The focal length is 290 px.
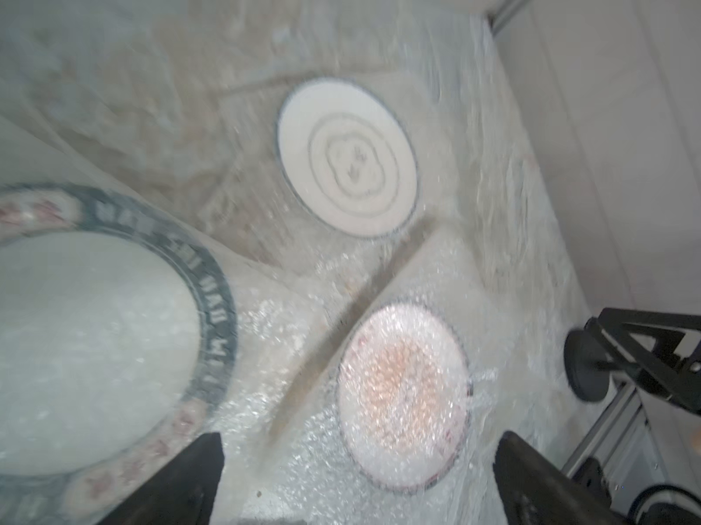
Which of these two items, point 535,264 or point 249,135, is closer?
point 249,135

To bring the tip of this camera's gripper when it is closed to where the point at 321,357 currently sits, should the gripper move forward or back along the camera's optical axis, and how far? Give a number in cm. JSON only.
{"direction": "forward", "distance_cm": 18.1}

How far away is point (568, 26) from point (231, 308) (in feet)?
2.246

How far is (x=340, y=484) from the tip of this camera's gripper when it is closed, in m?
0.212

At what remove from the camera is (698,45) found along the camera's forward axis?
15.32 inches

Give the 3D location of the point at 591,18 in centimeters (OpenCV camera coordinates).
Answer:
(40.2, -38.0, 47.1)

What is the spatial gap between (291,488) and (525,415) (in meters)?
0.318

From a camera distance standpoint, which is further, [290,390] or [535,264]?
[535,264]

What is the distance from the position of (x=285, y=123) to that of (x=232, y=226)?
120 millimetres

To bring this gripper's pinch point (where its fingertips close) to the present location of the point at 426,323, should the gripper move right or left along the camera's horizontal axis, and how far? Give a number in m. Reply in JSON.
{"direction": "right", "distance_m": 0.085}

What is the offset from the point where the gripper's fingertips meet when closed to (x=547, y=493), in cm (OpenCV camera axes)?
(4.0, -0.2, -3.1)

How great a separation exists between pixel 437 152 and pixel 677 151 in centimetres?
38.6

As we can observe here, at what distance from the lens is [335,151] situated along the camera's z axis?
0.328m

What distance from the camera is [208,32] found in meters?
0.294

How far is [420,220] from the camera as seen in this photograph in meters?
0.364

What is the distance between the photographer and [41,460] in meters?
0.187

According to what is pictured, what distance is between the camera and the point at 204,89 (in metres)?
0.281

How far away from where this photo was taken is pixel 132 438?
0.206 meters

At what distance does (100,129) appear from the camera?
23.9 cm

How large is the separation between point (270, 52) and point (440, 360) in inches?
14.53

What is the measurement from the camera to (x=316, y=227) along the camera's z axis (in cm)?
30.0

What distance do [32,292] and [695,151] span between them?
77.4cm

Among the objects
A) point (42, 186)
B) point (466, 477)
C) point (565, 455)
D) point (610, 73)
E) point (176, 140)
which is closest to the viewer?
point (42, 186)

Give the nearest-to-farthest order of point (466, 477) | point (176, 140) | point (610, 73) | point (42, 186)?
point (42, 186), point (176, 140), point (466, 477), point (610, 73)

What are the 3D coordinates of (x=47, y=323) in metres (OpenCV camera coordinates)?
(-0.196, 0.037, 0.200)

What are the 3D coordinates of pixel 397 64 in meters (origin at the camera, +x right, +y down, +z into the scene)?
(0.066, -0.255, 0.404)

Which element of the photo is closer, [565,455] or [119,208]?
[119,208]
